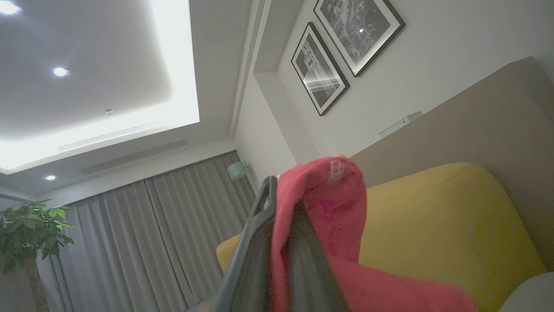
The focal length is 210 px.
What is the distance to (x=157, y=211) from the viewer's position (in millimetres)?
3202

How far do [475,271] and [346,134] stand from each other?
1.25 metres

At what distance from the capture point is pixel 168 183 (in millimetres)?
3375

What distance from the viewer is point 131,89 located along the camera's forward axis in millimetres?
2166

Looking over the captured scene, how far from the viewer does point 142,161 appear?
3.32 meters

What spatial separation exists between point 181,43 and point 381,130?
1.92m

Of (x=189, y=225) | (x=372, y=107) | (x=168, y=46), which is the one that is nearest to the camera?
(x=372, y=107)

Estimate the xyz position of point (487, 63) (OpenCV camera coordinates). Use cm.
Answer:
(89.5, -43.6, 85.4)

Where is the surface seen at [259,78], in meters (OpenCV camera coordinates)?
(-0.195, -0.911, 2.206)

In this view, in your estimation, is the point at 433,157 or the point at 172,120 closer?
the point at 433,157

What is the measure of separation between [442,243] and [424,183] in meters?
0.20

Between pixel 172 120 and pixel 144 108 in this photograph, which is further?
pixel 172 120

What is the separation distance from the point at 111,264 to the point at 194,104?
97.62 inches

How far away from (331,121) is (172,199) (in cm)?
275.0

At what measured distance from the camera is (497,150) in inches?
28.55

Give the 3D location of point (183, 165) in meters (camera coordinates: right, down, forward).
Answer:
(-1.556, 0.000, 3.475)

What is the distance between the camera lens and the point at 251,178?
3631mm

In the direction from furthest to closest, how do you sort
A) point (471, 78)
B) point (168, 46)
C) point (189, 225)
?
point (189, 225)
point (168, 46)
point (471, 78)

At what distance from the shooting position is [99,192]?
3014 millimetres

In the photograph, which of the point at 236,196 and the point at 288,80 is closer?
the point at 288,80

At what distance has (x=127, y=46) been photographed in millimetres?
1762

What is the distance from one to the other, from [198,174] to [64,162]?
1679mm

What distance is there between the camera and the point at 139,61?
1939 mm
